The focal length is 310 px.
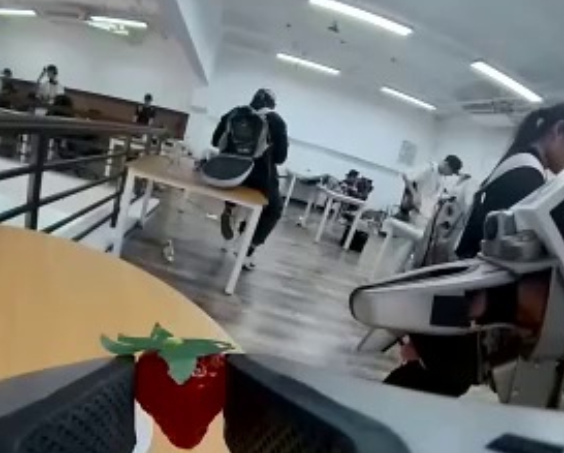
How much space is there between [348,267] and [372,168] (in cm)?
300.7

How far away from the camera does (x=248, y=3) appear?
4.47 metres

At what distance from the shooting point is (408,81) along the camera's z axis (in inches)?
243.70

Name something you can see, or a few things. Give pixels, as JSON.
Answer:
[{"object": "red toy strawberry", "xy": [180, 398]}]

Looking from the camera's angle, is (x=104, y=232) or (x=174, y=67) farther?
(x=174, y=67)

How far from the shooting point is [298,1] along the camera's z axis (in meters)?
4.25

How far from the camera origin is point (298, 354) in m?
1.95

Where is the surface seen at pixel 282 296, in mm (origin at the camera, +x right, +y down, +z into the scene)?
(12, 586, 2651)

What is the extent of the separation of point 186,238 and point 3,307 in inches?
108.60

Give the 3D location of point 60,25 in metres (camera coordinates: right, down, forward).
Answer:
(-4.119, -4.074, 4.375)

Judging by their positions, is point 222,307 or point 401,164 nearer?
point 222,307

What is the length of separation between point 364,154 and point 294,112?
5.301 ft

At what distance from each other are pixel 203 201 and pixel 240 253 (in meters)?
2.53

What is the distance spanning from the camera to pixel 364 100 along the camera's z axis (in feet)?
19.93

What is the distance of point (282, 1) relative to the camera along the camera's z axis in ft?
14.13

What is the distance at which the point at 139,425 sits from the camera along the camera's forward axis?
31.1 cm

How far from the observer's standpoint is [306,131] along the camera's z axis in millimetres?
5970

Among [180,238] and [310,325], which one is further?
[180,238]
